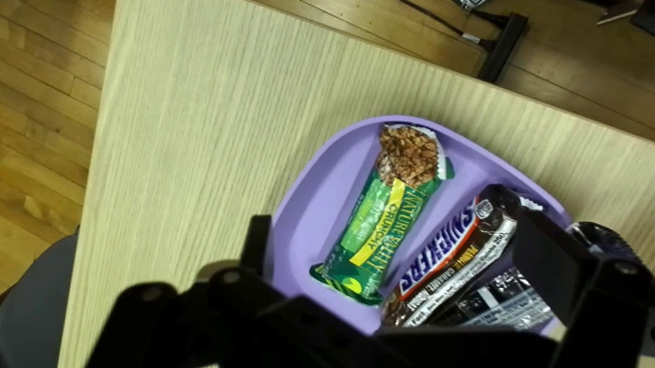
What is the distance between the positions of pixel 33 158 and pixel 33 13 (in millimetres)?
397

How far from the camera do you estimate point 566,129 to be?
0.913 feet

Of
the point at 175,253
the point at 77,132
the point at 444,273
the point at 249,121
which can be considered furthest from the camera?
the point at 77,132

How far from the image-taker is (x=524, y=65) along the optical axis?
2.990 ft

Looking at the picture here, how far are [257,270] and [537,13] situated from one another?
3.089 ft

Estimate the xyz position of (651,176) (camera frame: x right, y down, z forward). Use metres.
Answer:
(0.193, -0.004, 0.276)

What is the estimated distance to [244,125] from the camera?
1.055ft

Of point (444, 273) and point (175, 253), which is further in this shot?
point (175, 253)

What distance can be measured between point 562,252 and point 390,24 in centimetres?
90.3

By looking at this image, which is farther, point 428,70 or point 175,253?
point 175,253

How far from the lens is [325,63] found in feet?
0.975

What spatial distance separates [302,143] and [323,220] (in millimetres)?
58

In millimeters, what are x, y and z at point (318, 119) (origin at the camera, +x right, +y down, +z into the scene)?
(-7, -45, 309)

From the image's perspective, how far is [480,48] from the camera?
3.062ft

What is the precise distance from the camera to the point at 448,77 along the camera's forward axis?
28.4 centimetres

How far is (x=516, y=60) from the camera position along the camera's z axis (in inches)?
35.88

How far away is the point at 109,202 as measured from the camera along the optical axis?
0.366 metres

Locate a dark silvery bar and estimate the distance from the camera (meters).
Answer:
(503, 302), 0.276 meters

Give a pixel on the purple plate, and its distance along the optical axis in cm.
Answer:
(312, 208), 32.6 cm

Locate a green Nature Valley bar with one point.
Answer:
[382, 221]
